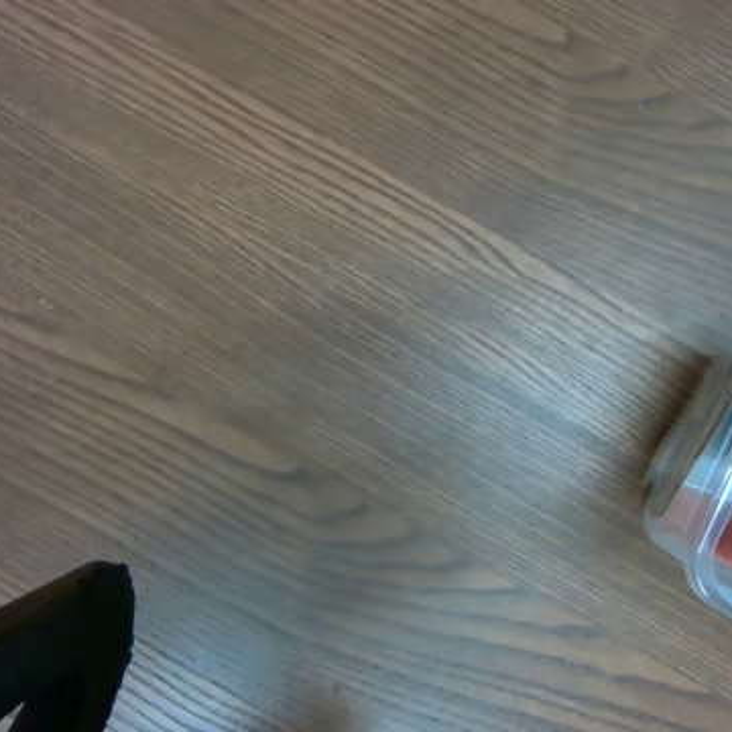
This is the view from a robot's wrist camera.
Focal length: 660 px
The TCP must translate sideways to align with the container at (712, 476), by 0.113 m to the right.
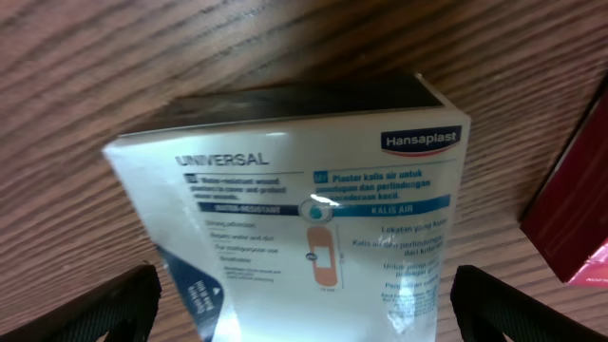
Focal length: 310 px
The TCP must translate sideways to align with the red box at (564, 223), by 0.090 m to the right.
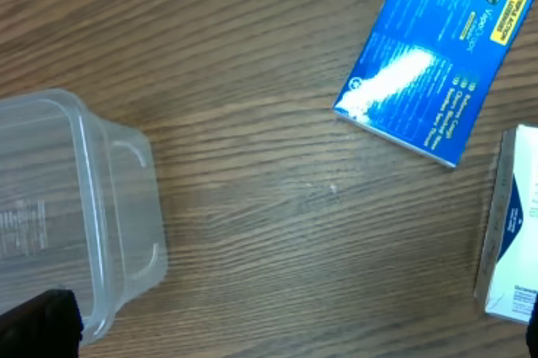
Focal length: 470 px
The TCP must translate sideways to align with the container at (2, 188), by 0.226 m to the left.
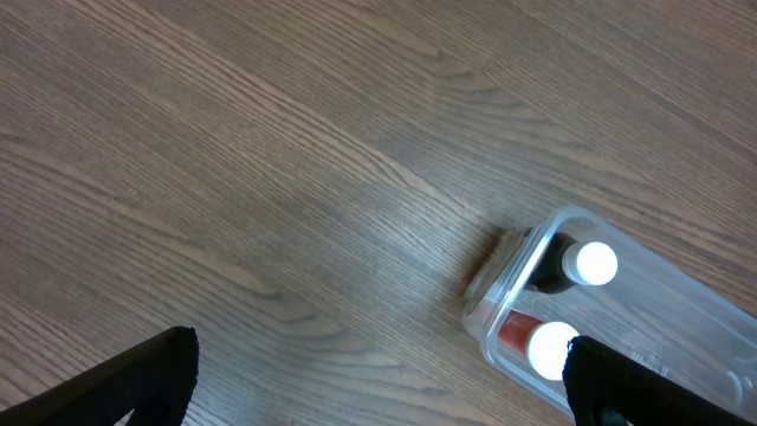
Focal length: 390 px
The TCP must translate sideways to align with the container at (653, 314), by 0.275 m to the right.
